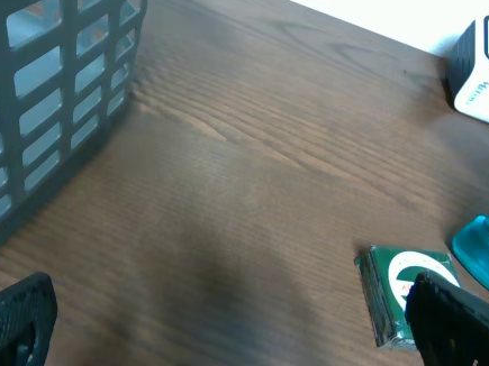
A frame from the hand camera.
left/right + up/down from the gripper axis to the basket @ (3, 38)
7.3 centimeters left / 5.7 centimeters up
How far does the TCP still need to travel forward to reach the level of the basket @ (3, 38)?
5.4 centimeters
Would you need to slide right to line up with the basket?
no
